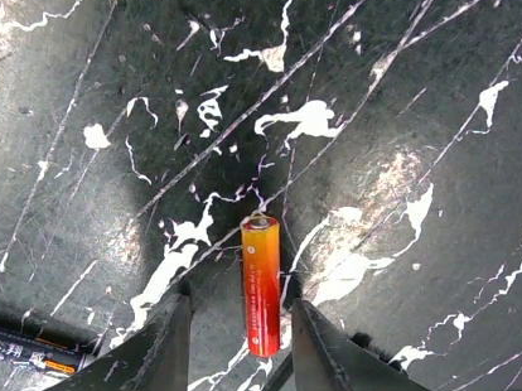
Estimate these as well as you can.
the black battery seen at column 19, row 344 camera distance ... 14.7 cm
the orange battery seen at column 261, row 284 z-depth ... 14.0 cm
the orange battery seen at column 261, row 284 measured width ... 1.0 cm
